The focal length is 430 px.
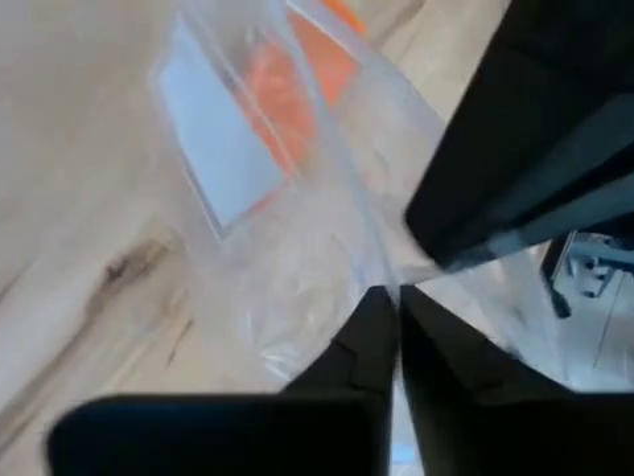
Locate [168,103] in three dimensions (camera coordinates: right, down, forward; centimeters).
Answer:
(-6.7, -6.1, 19.8)

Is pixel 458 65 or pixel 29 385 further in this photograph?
pixel 458 65

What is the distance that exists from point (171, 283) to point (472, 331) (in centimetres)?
16.8

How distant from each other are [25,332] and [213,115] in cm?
12.2

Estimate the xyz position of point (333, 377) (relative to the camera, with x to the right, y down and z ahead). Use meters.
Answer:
(0.002, 0.020, 0.062)

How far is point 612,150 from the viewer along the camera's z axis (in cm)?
5.9

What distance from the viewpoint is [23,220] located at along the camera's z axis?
168 millimetres

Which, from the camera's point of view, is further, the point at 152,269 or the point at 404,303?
the point at 152,269

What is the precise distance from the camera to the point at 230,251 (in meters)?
0.232

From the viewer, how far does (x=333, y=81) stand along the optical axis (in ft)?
0.868

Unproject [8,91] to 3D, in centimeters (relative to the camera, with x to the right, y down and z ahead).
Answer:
(-10.9, -5.2, 15.9)

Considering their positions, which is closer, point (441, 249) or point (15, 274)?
point (441, 249)

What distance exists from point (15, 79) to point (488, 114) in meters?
0.167

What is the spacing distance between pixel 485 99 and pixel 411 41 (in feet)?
0.891

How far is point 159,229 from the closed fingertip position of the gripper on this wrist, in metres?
0.134

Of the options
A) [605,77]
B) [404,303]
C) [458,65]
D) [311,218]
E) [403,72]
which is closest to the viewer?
[605,77]

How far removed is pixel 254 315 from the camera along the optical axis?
0.250m

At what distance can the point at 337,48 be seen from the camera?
0.261m

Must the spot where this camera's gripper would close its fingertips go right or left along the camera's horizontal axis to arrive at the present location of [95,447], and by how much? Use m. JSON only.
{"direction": "left", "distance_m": 0.037}

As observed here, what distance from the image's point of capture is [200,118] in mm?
209

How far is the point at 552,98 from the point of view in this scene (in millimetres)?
61

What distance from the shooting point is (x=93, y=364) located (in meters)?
0.193

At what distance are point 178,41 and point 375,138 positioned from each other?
0.147 m

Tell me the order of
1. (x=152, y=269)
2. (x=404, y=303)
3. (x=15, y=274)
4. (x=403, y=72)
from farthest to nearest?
1. (x=403, y=72)
2. (x=152, y=269)
3. (x=15, y=274)
4. (x=404, y=303)

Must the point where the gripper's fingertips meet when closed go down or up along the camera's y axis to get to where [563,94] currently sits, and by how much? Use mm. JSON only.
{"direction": "up", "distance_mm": 39}

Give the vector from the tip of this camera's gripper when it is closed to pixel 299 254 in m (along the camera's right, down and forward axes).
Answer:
(-0.029, -0.008, 0.151)
